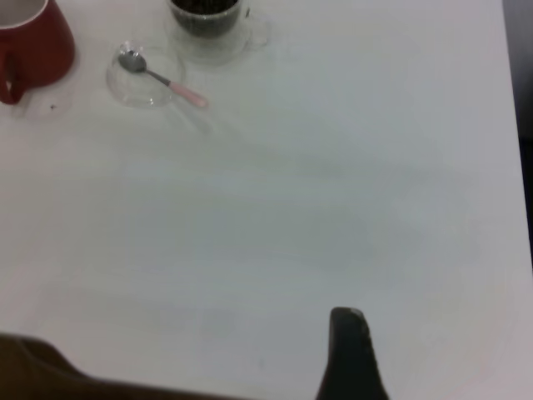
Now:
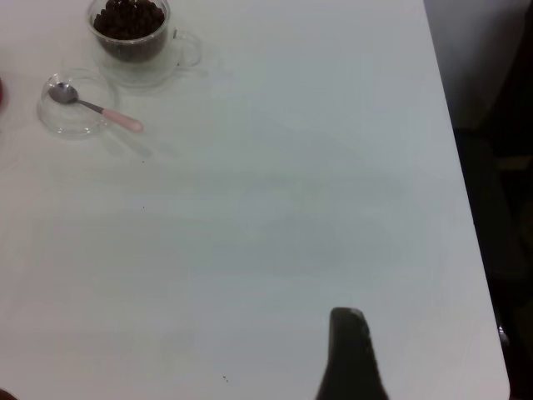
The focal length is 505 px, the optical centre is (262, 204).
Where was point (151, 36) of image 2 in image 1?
[224, 13]
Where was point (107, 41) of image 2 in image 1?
[181, 13]
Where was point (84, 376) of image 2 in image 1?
[128, 339]
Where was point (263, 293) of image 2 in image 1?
[308, 283]
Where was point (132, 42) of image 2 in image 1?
[204, 18]
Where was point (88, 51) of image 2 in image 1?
[160, 21]
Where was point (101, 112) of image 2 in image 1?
[168, 84]
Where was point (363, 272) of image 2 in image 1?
[411, 274]
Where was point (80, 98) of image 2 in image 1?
[148, 68]
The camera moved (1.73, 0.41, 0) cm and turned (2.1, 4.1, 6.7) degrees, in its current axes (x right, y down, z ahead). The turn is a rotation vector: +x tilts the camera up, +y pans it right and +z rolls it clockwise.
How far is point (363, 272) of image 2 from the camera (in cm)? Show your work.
In image 1: (411, 274)
Lens distortion: small
With the camera's turn undone = (411, 274) rotated by (-2.1, -4.1, -6.7) degrees = (381, 276)
Shift in x = 381 - 363 = 18 px
Pixels from centre = 381 - 262 = 119 px
Depth = (focal length * move right - pixels from centre * move ahead) / shift = (505 * 1.73 - 119 * 0) / 18 = (873.65 - 0) / 18 = 873.65 / 18 = 48.5 cm
